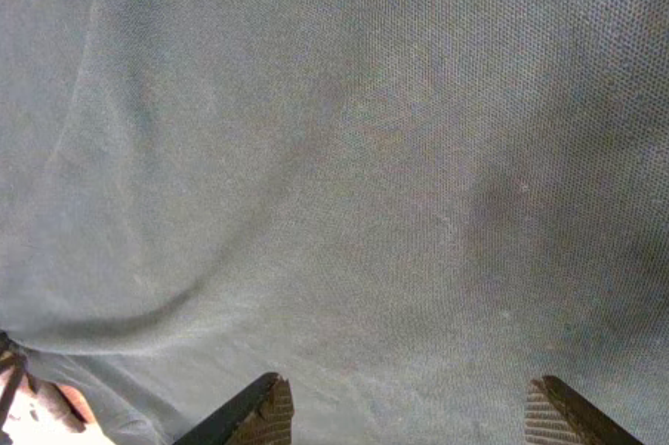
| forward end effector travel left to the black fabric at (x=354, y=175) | 8.6 cm |
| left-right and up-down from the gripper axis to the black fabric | 1.9 cm left, 1.8 cm up |
